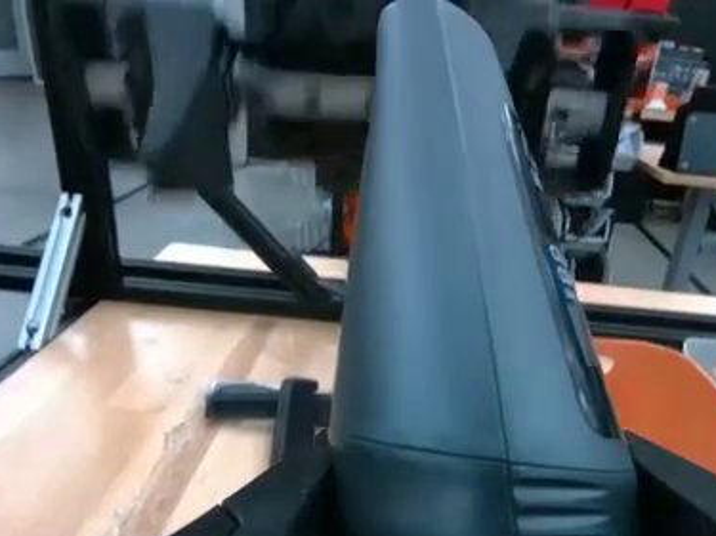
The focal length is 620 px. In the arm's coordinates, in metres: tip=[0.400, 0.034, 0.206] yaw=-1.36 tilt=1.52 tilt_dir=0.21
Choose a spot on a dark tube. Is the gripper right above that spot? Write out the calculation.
Dark tube: pixel (464, 287)
Going straight down, the gripper lands at: (469, 453)
Gap right in the picture ≈ -0.005 m
Gap up in the picture ≈ -0.014 m (measured parallel to the ground, though from here the point appears above the landing spot)
Picture right, in the arm's axes = (cos(yaw), sin(yaw)) = (cos(-1.36), sin(-1.36)) = (0.209, -0.978)
Picture up, in the arm's axes = (-sin(yaw), cos(yaw)) = (0.978, 0.209)
Move = gap right × picture right + gap up × picture up = -0.005 × (0.209, -0.978) + (-0.014) × (0.978, 0.209) = (-0.015, 0.002) m
New position = tip + move = (0.400, 0.034) + (-0.015, 0.002) = (0.385, 0.036) m
Length of the move = √((-0.015)² + 0.002²) = 0.015 m
Lined up (within 0.02 m)? 0.015 < 0.02, so yes
